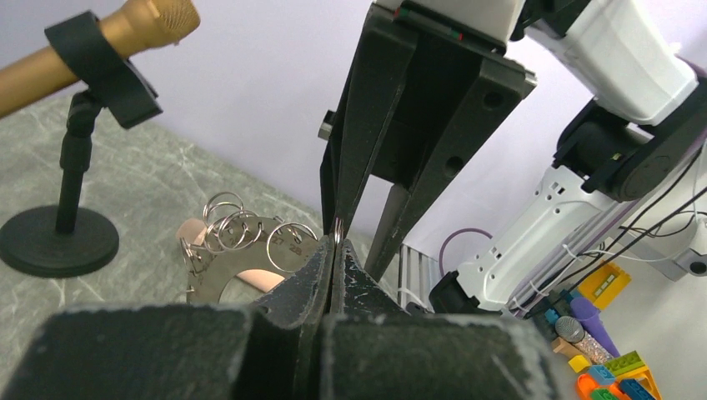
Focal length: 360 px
[INFO] less depth (point (31, 266) vs point (515, 50)): point (31, 266)
[INFO] less depth (point (273, 162) vs point (556, 61)): point (556, 61)
[INFO] less depth (point (177, 220) vs point (685, 317)): point (177, 220)
